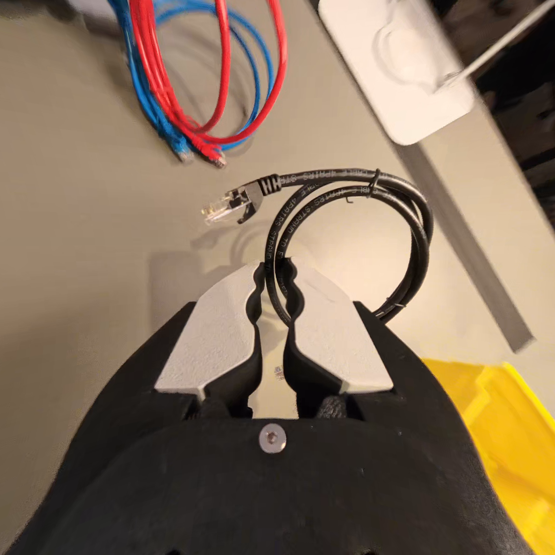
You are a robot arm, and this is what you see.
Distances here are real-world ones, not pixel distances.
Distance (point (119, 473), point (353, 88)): 41.3 cm.
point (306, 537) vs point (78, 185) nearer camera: Point (306, 537).
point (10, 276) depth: 20.8 cm.
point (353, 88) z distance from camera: 30.9 cm.
